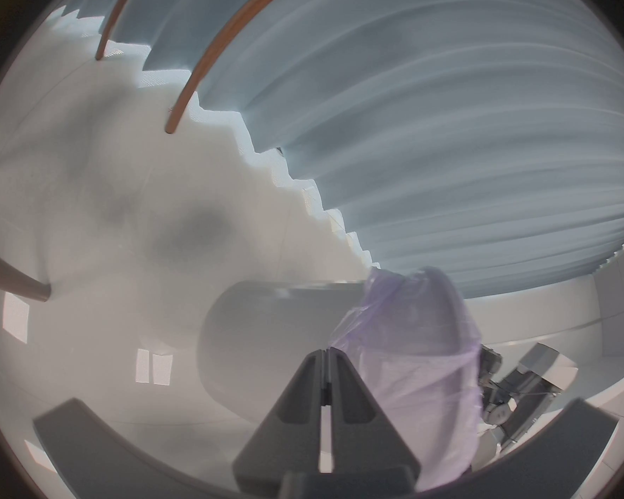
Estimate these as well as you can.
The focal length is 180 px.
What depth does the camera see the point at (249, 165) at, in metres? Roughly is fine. 0.52 metres.
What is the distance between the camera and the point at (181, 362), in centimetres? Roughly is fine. 28 centimetres.
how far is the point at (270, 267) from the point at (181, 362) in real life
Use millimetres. 341 millimetres.
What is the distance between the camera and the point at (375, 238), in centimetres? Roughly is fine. 95 centimetres.
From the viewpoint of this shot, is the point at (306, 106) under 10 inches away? No.
